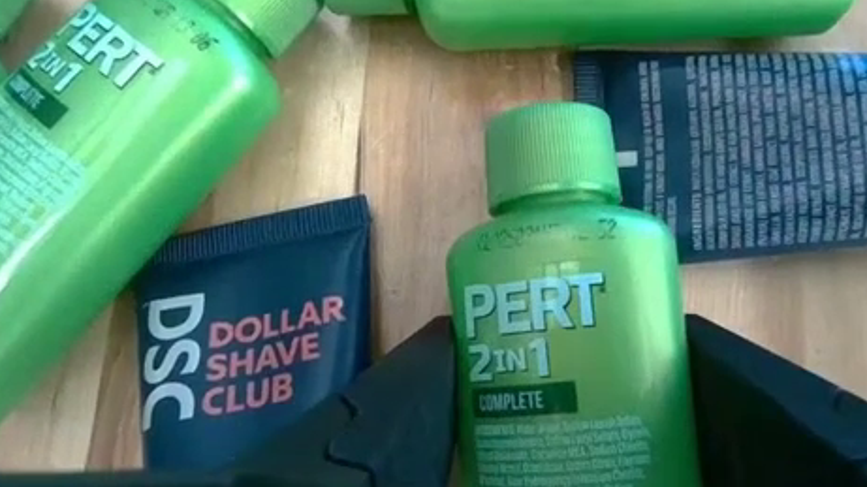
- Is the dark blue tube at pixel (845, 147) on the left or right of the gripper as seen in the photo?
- Right
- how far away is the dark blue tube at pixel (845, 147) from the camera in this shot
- ~10.3cm
